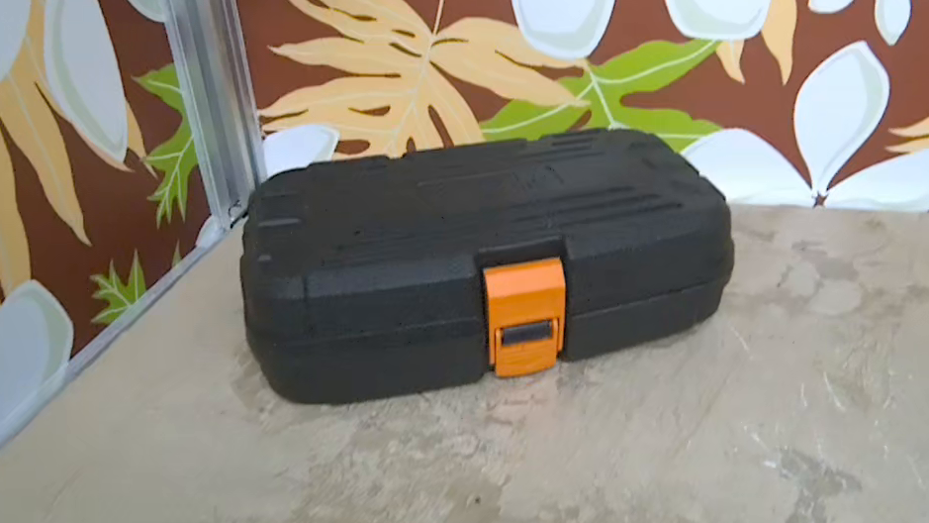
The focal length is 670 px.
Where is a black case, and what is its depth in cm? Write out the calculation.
Location: (374, 238)
Endpoints: (244, 293), (730, 235)
Size in the image = √((730 - 244)² + (293 - 235)²) = 489 px
True size ≈ 22.4 cm
Distance from the camera = focal length · true size / size in the image = 670 · 22.4 / 489 = 30.7 cm
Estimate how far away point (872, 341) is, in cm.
34.9
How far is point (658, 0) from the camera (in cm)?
46.5
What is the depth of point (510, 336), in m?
0.302
